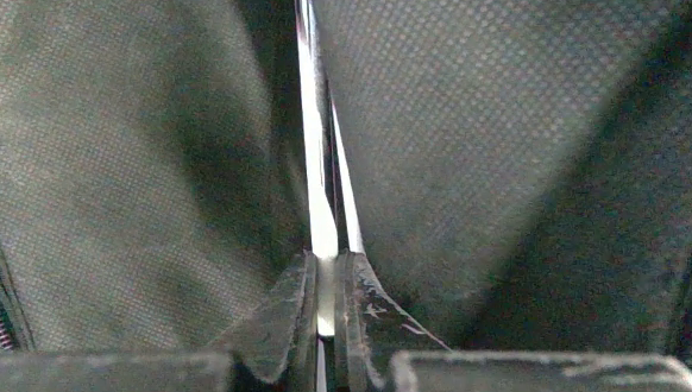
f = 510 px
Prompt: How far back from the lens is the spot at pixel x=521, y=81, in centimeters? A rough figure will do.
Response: It's 9 centimetres away.

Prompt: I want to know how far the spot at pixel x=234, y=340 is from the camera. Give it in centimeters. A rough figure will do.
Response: It's 8 centimetres away.

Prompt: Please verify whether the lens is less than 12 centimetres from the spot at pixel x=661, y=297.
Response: yes

